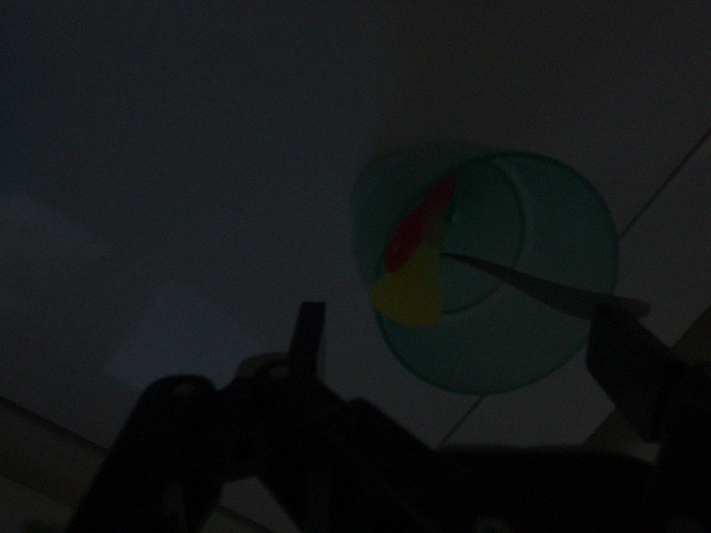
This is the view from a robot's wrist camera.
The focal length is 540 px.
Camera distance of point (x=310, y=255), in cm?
31.7 centimetres.
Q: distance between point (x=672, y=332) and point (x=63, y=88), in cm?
39.6 centimetres.
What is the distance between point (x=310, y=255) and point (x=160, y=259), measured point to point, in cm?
8.5 centimetres.
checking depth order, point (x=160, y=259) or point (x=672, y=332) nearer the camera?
Point (x=160, y=259).
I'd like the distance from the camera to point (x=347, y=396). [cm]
34.9 centimetres.
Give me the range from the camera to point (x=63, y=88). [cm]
27.4 centimetres.
